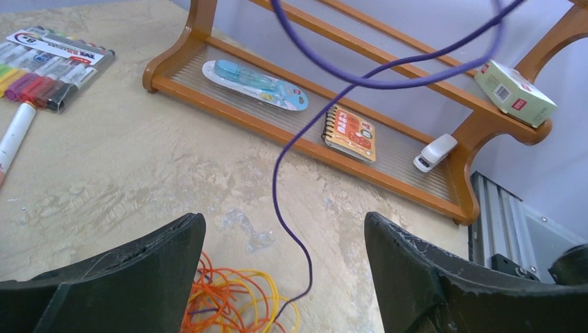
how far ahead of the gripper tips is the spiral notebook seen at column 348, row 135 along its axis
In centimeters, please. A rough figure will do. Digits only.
26

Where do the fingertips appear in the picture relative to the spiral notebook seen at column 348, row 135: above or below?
Below

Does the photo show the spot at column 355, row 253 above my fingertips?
No

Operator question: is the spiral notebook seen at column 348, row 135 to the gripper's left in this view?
No

